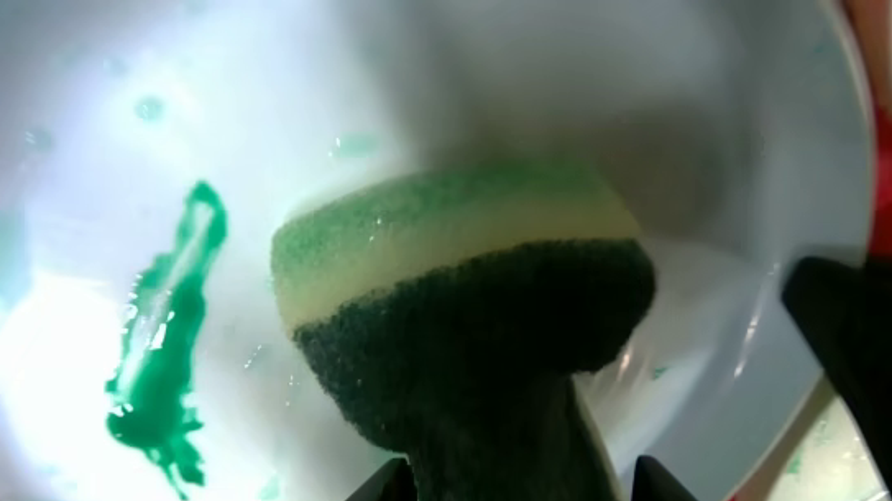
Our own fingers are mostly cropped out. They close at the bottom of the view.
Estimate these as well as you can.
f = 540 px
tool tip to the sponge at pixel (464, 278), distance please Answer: 45 mm
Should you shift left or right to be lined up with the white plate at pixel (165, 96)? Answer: left
